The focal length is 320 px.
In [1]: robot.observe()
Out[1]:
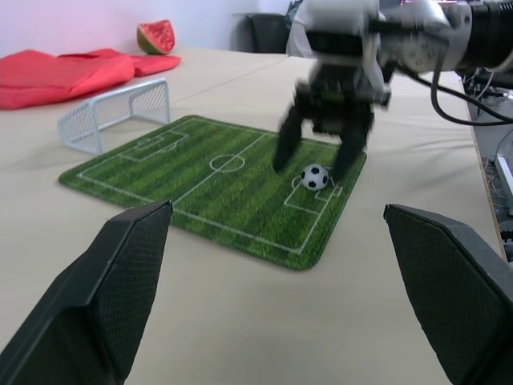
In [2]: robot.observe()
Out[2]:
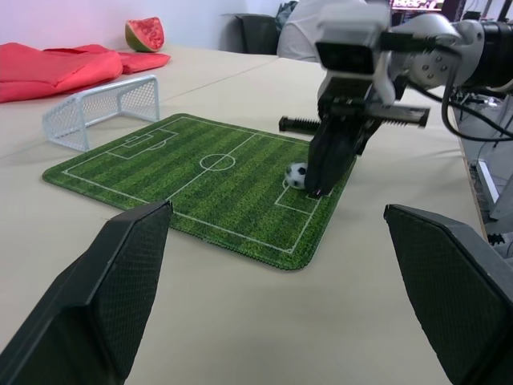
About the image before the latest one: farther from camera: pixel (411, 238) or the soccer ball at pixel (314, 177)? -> The soccer ball at pixel (314, 177)
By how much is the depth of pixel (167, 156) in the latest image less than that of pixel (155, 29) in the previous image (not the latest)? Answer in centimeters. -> 49.8 cm
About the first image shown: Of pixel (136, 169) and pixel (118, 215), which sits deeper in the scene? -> Pixel (136, 169)
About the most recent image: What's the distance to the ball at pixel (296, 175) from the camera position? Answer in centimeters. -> About 26.0 cm
